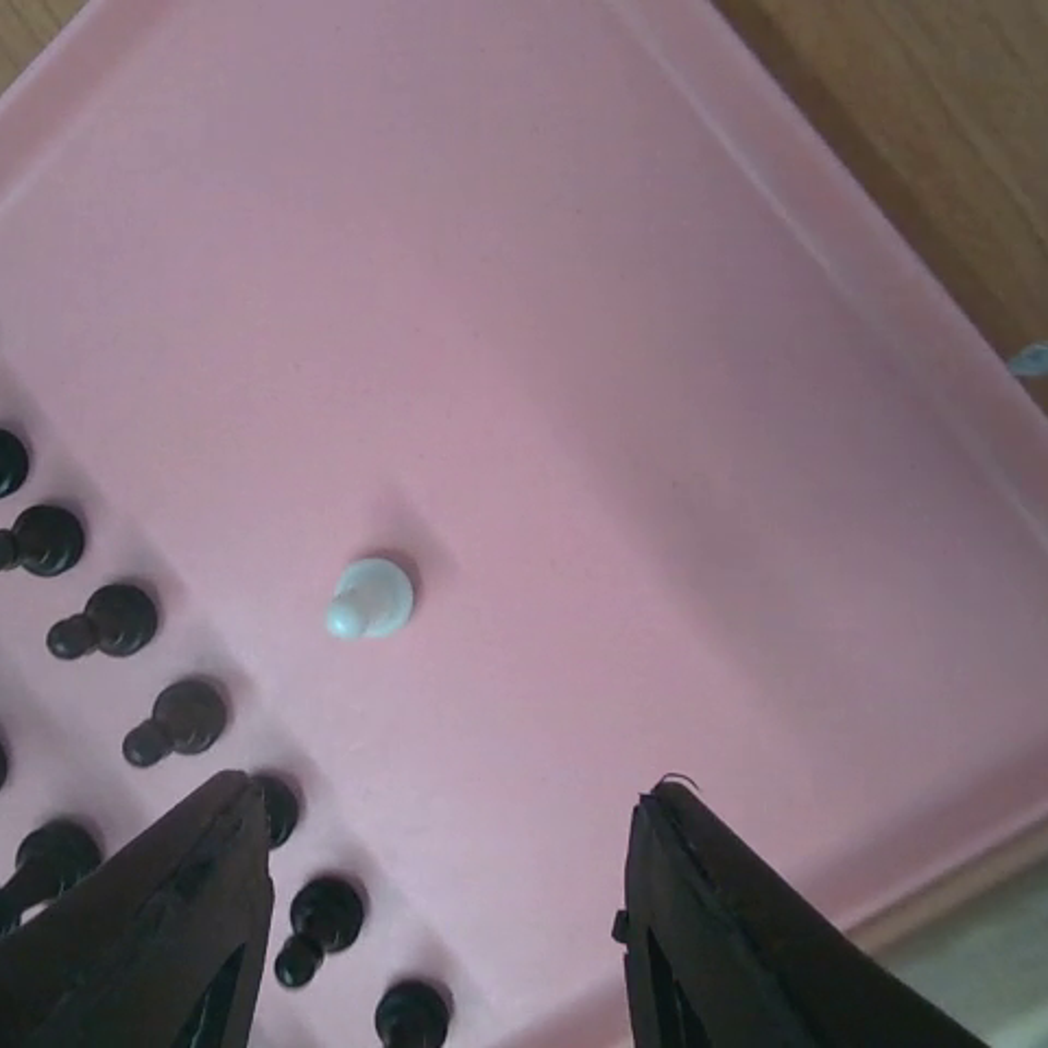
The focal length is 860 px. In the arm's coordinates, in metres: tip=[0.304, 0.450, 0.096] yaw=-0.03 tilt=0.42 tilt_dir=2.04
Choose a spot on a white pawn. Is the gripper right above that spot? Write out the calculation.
White pawn: at (374, 594)
Where the gripper would land: (537, 664)
Error right in the image ≈ -0.030 m
Error up in the image ≈ 0.014 m
Image right, in the arm's axes = (cos(yaw), sin(yaw)) = (cos(-0.03), sin(-0.03)) = (1.000, -0.030)
Image up, in the arm's axes = (-sin(yaw), cos(yaw)) = (0.030, 1.000)
Move = error right × image right + error up × image up = -0.030 × (1.000, -0.030) + 0.014 × (0.030, 1.000) = (-0.030, 0.015) m
Goal = tip + move = (0.304, 0.450) + (-0.030, 0.015) = (0.274, 0.465) m
Distance to move = √((-0.030)² + 0.015²) = 0.034 m
Lined up (within 0.02 m)? 0.034 ≥ 0.02, so no
